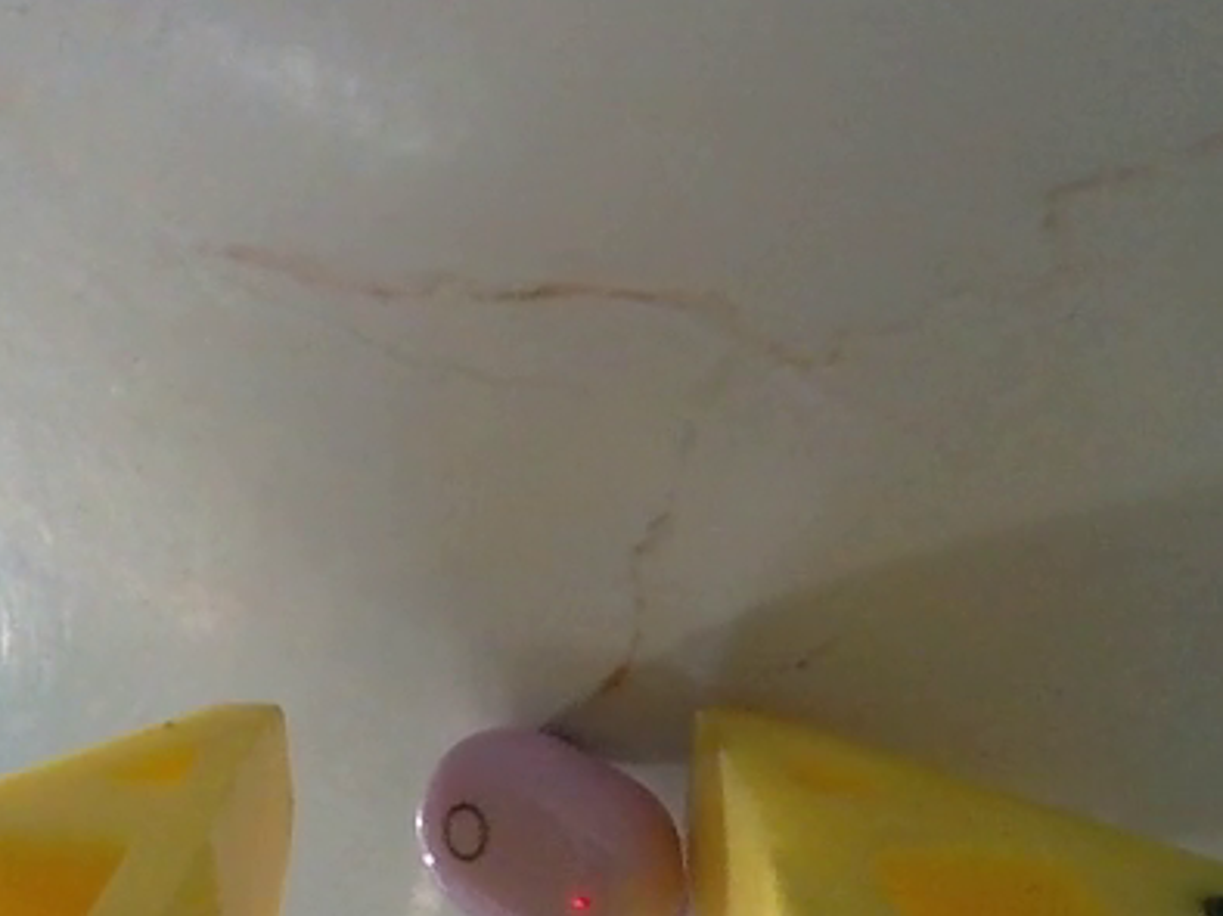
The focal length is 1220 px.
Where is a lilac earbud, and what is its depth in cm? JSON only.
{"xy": [557, 852], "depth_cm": 9.3}
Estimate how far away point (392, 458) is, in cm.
9.1
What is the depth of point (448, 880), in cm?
9.8
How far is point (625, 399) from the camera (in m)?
0.08
